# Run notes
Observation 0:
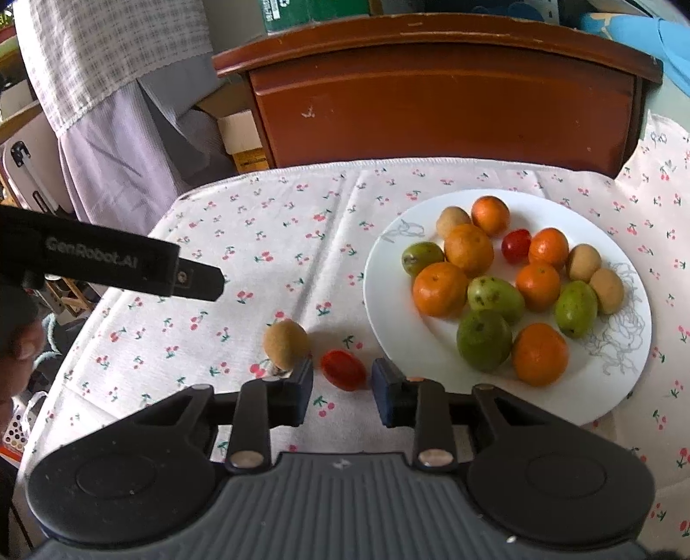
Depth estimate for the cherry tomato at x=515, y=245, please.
Around 0.194 metres.
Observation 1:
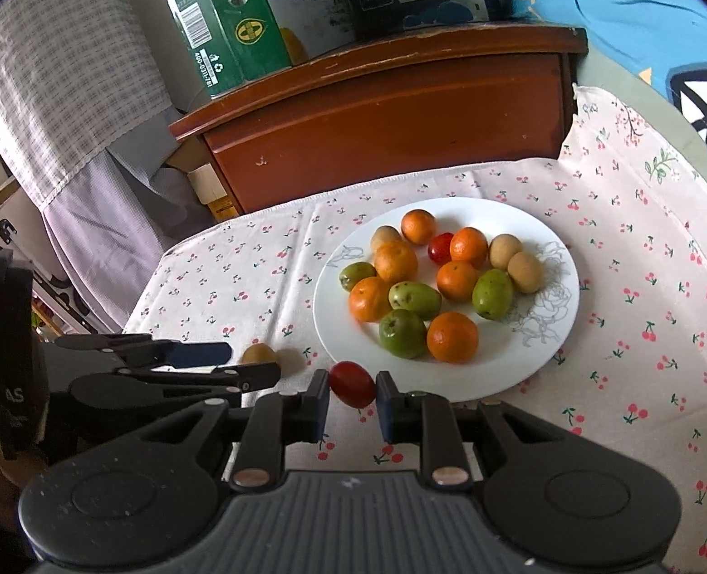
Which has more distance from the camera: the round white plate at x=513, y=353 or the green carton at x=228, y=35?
The green carton, it's more distant.
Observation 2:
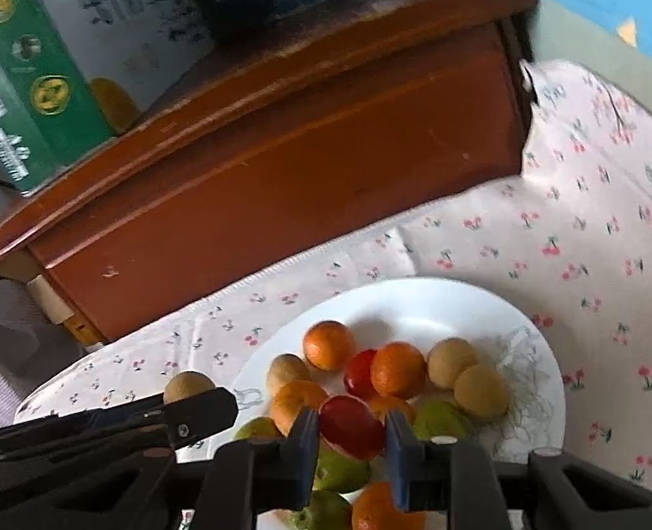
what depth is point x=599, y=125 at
It's about 0.248 metres away.
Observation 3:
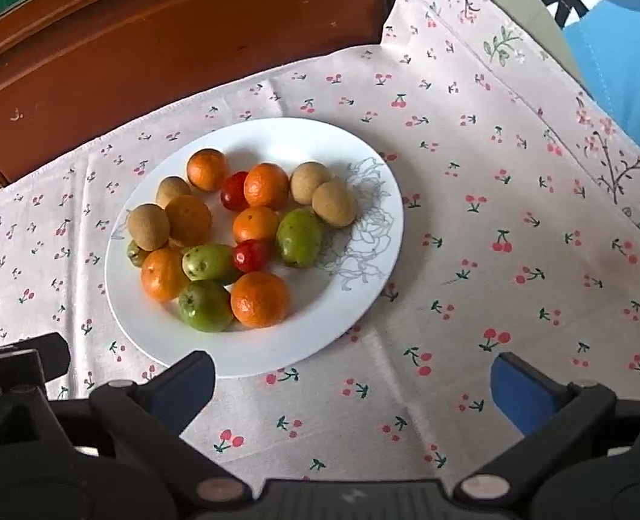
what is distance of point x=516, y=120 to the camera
That's 0.269 metres.
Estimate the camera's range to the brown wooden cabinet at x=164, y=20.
I'd estimate 0.326 metres.
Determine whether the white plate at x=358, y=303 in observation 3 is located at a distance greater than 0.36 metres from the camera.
Nope.
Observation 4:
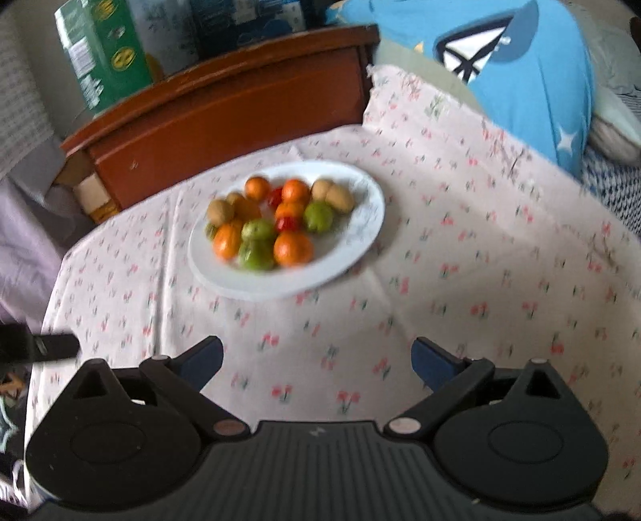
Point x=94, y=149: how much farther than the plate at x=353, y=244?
0.073 metres farther.
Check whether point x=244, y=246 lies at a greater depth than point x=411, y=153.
Nope.
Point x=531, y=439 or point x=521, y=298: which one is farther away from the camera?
Point x=521, y=298, by depth.
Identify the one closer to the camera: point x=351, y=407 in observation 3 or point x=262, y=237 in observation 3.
Point x=351, y=407 in observation 3, I think.
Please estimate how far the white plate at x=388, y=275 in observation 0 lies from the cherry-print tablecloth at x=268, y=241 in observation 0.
The distance is about 0.127 metres.
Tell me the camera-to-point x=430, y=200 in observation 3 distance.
Roughly 0.290 metres.
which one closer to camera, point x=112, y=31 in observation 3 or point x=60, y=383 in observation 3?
Should be point x=60, y=383 in observation 3.
